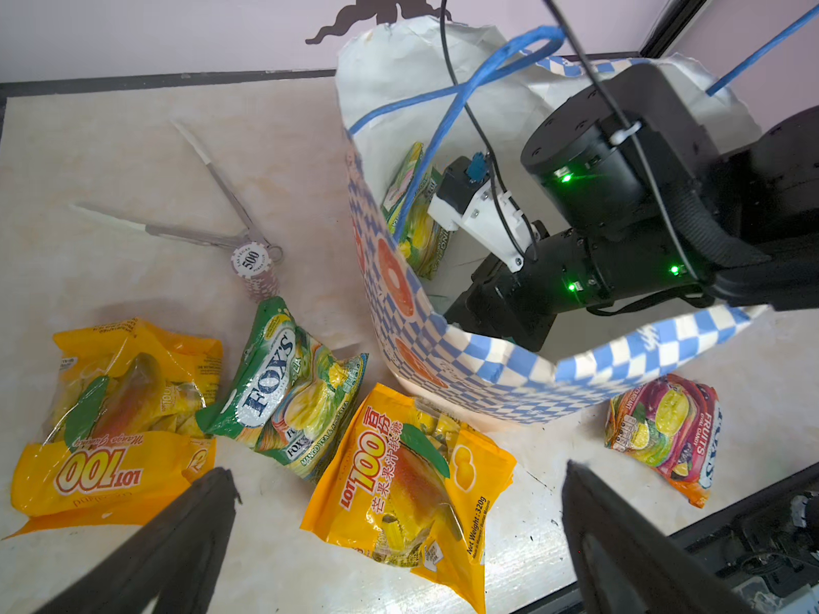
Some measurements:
Question: Exceeds 6.8 cm in width: the yellow mango packet located at (414, 480)?
Answer: yes

Question: Range to the yellow mango packet located at (414, 480)? Tell me briefly.
Answer: Roughly 30 cm from the viewpoint.

Question: Estimate how far from the lens the multicolour packet located at (663, 418) is. Tell me briefly.
Answer: Approximately 39 cm.

